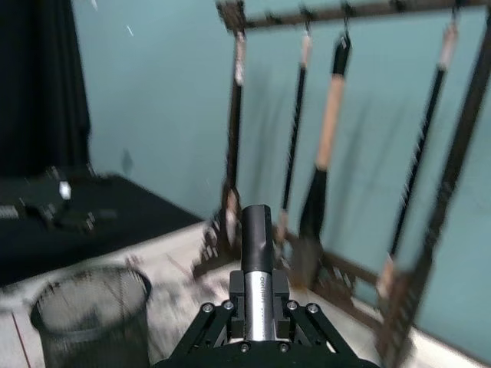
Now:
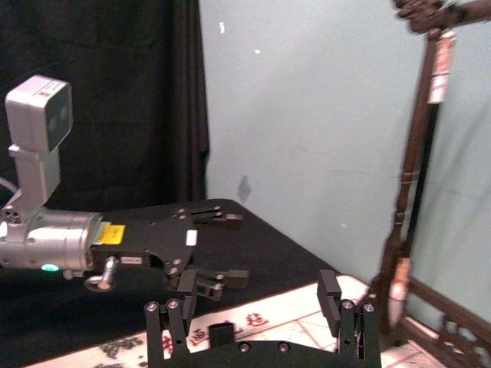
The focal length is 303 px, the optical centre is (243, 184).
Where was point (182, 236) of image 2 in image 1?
[56, 187]
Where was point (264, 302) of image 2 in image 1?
[140, 245]
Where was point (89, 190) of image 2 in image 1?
out of view
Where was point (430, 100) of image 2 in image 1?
[237, 84]
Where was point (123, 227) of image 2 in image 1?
out of view
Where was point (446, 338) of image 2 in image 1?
hidden
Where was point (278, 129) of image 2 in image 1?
[153, 104]
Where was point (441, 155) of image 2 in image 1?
[264, 123]
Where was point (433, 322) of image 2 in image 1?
hidden
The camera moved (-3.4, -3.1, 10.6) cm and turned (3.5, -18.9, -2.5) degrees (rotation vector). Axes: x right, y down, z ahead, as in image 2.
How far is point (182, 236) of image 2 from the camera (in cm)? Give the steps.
Match in image 1: (56, 187)
Lens distortion: small
With the camera's turn undone = (56, 187) rotated by (-3.5, 18.9, 2.5) degrees = (174, 199)
Shift in y = 199 − 236 = -37 px
Pixels from centre = 199 − 184 = 15 px
Depth = (focal length × move down − pixels from centre × move ahead) ÷ shift = (303 × (-3.1) − 15 × 10.6) ÷ (-37) = (-939.3 − 159) ÷ (-37) = -1098.3 ÷ (-37) = 29.7 cm
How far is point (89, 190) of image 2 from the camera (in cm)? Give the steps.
Match in image 1: out of view, so can't triangulate
Depth by eye ≈ 82.2 cm
